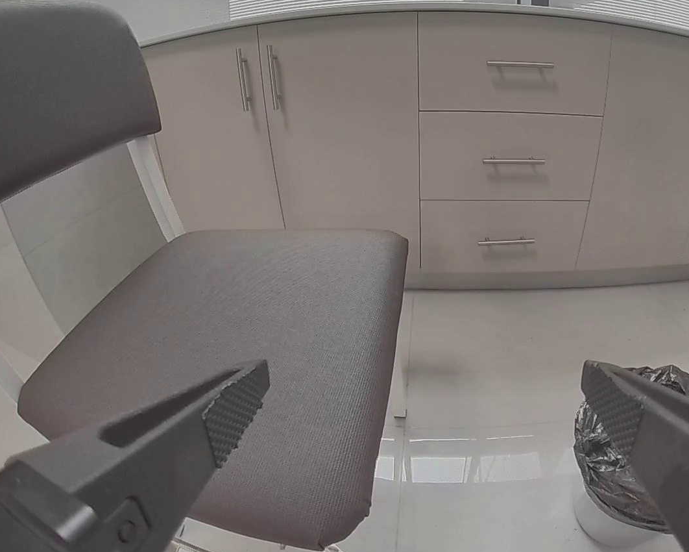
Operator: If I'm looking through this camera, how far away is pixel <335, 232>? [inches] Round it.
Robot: 19
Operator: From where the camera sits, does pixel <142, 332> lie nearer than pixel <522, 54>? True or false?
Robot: True
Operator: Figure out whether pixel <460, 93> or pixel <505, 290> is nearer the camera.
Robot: pixel <460, 93>
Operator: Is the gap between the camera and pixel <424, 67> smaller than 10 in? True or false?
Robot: False
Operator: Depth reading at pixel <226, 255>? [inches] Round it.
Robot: 18
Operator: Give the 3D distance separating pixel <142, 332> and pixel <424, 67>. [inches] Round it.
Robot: 27
